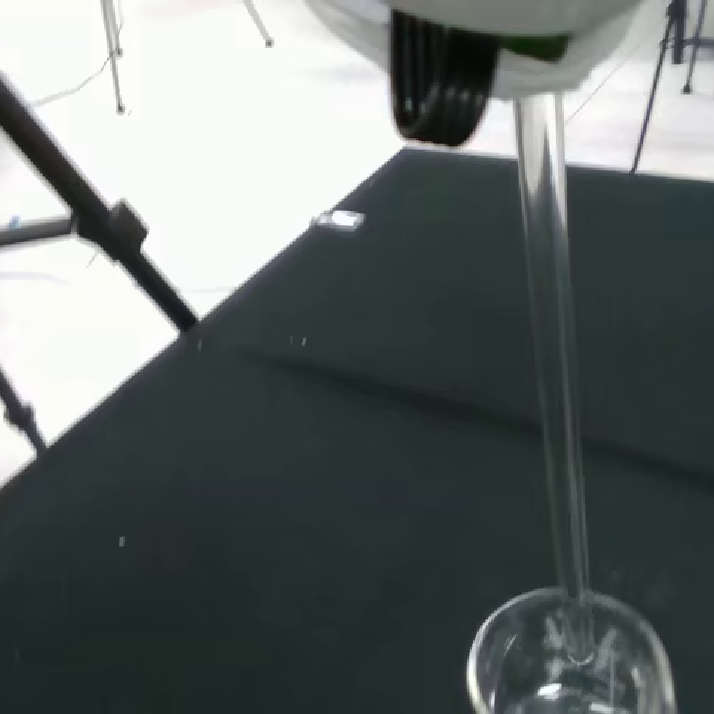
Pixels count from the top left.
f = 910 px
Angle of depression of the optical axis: 37°
